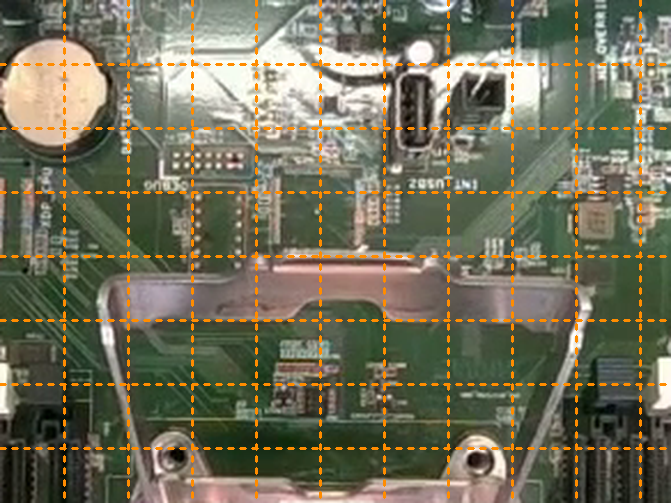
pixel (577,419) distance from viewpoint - 0.167 metres
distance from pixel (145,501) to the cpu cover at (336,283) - 0.053 metres
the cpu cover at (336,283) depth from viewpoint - 0.172 metres
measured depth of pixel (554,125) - 0.176 metres
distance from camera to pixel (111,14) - 0.174 metres
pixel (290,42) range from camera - 0.175 metres
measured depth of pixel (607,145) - 0.176 metres
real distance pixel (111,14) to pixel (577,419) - 0.115 metres
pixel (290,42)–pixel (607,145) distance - 0.062 metres
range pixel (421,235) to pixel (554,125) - 0.032 metres
